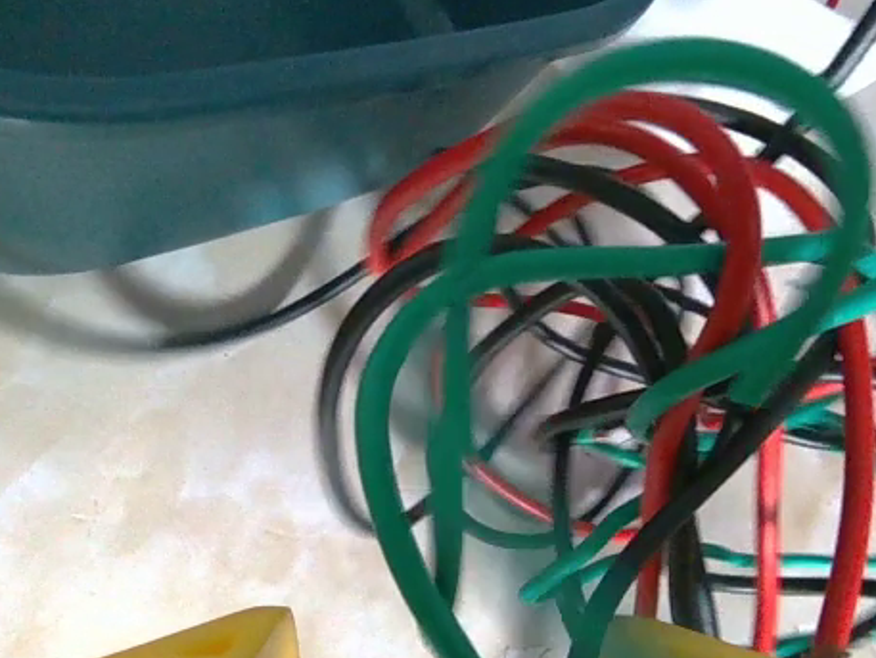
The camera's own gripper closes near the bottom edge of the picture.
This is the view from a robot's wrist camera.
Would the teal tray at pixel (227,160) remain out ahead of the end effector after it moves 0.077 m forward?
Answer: no
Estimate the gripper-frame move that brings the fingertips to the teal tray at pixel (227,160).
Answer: Shift 3.1 cm left, 5.3 cm up and 3.8 cm forward.
